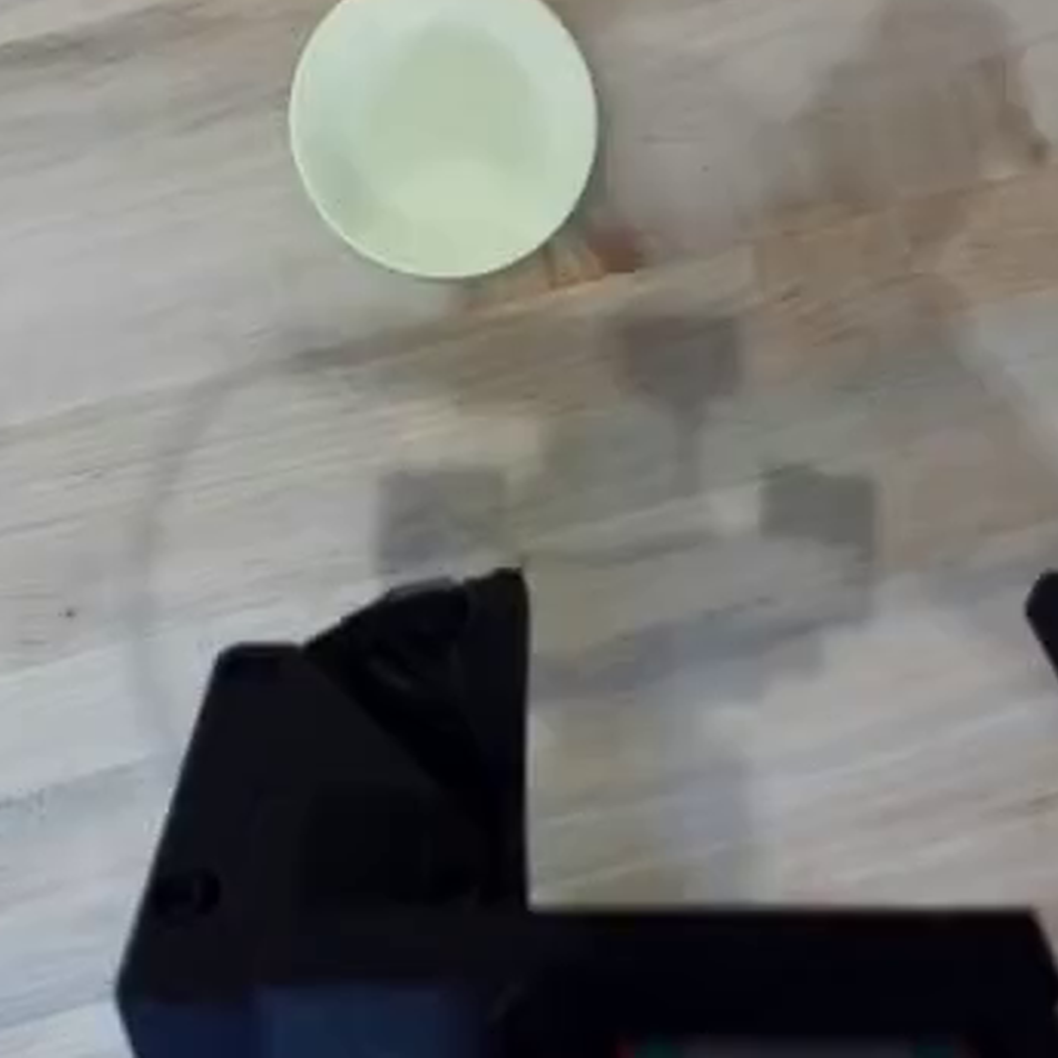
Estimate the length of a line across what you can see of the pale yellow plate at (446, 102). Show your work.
Physical size ≈ 11.5 cm
Edges: (289, 121), (596, 121)
Size in pixels = 596 - 289 = 307 px
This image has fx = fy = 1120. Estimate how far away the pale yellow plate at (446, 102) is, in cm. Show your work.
Depth = focal length · physical size / size in pixels = 1120 · 11.5 / 307 = 42.0 cm
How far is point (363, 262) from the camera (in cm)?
42.9
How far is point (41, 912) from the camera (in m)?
0.445
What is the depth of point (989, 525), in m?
0.449
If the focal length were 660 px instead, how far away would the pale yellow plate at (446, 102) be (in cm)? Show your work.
Depth = focal length · physical size / size in pixels = 660 · 11.5 / 307 = 24.7 cm
